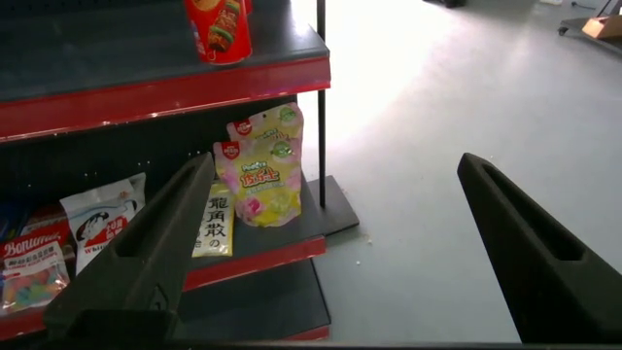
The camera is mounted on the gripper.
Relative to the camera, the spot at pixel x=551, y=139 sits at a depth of 179 cm.
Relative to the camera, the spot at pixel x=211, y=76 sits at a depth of 37 cm.
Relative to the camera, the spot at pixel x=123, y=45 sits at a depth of 43 cm.
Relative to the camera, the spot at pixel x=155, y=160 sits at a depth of 80 cm.
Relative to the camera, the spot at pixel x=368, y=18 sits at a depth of 274 cm.
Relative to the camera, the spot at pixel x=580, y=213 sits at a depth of 145 cm.
